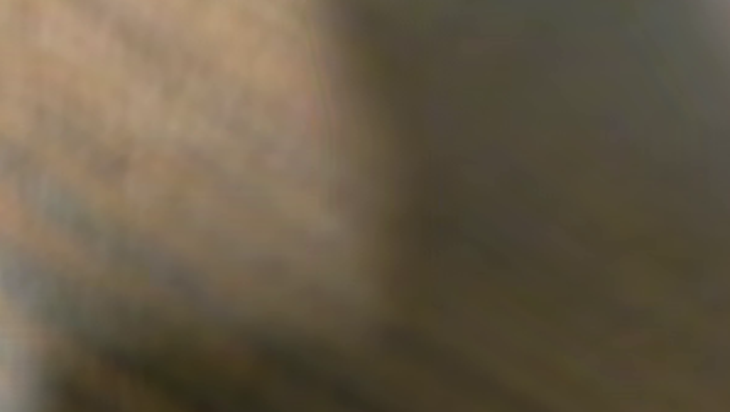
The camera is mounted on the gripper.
The estimated depth of the spot at x=694, y=342 from the camera is 14.2 cm.
As far as I can tell, the spot at x=594, y=219 is 14.2 cm from the camera.
Measured from the camera, the spot at x=390, y=373 is 12.7 cm away.
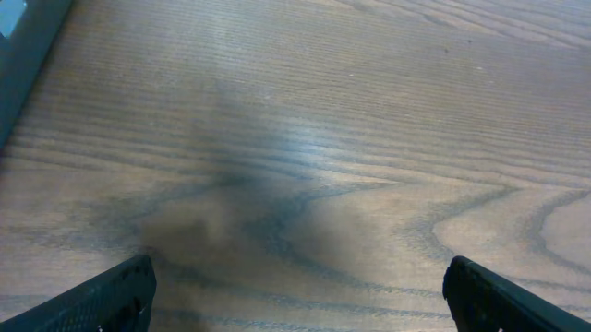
The estimated depth of the spot at x=261, y=101 from the camera is 22.5 cm.
As far as I can tell, the spot at x=475, y=188 is 23.7 cm from the camera.
Measured from the camera, the spot at x=312, y=15 is 27.4 cm away.
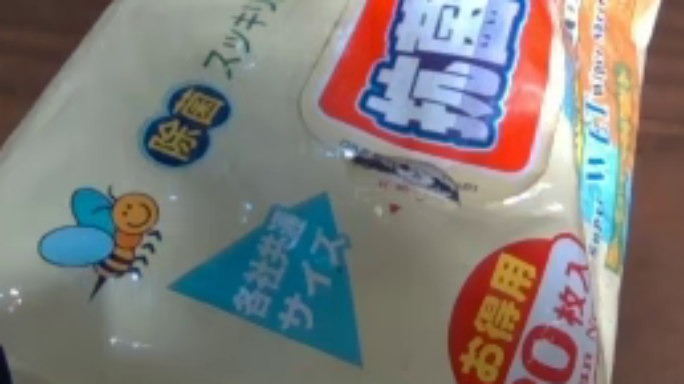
The estimated depth of the spot at x=536, y=350 from the camera is 15.0 cm.
As far as I can tell, the spot at x=605, y=329 is 17.6 cm from the camera.
Measured from the camera, the spot at x=454, y=33 is 16.6 cm away.
